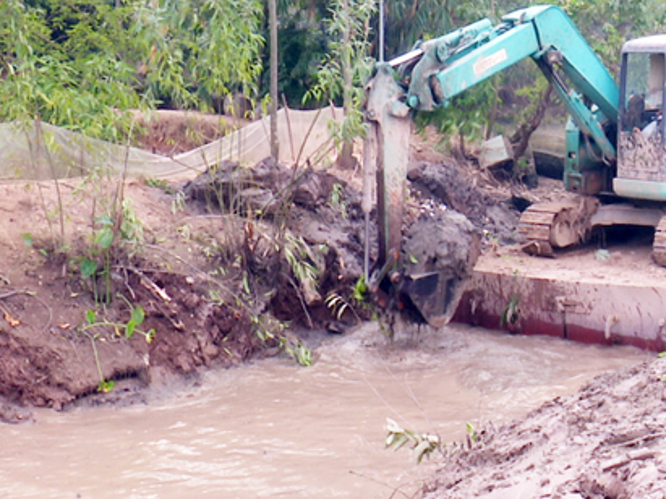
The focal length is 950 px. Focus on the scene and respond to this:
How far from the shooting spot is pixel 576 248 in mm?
10977

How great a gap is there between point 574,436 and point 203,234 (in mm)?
5670

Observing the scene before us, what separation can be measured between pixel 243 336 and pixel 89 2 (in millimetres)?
5685

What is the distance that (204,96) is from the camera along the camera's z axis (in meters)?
14.0

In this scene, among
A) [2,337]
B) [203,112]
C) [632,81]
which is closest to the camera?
[2,337]

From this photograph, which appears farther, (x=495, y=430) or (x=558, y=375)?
(x=558, y=375)

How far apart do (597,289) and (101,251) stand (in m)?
4.73

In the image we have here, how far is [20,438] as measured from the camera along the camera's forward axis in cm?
750

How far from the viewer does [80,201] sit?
381 inches

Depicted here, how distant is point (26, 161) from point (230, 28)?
2.46 meters

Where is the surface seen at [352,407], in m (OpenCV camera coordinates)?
(0.17, 1.33, 7.95)

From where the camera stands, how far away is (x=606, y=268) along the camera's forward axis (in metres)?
9.89

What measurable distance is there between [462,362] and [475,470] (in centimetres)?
353

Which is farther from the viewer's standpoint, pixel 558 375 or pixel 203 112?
pixel 203 112

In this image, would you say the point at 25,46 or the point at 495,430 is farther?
the point at 25,46

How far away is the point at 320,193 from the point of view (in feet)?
35.4

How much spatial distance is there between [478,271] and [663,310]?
1.96 m

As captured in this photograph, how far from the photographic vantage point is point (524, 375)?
8.56m

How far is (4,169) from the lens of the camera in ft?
32.2

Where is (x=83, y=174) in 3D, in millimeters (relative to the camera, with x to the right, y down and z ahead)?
(-2436, -736, 9620)

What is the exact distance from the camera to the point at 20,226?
30.5ft

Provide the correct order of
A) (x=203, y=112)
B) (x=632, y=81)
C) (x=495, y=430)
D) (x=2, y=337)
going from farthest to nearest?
(x=203, y=112), (x=632, y=81), (x=2, y=337), (x=495, y=430)

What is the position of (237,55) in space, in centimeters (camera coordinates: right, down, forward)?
(-92, -189, 948)
